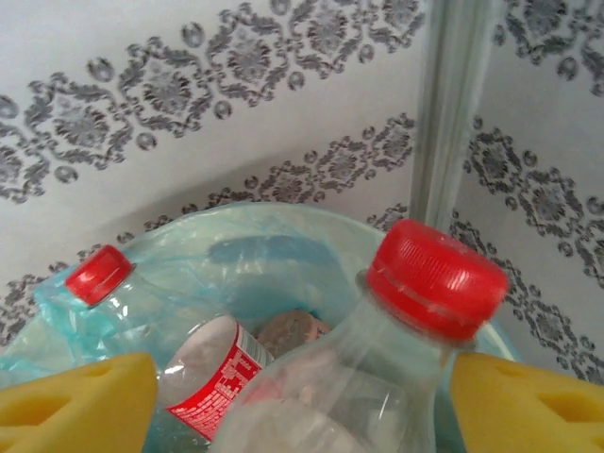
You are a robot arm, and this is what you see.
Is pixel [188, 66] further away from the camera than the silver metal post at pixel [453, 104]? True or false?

false

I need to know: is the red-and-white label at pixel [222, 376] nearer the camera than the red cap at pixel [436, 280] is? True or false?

false

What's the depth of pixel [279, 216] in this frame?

Roughly 0.223 m.

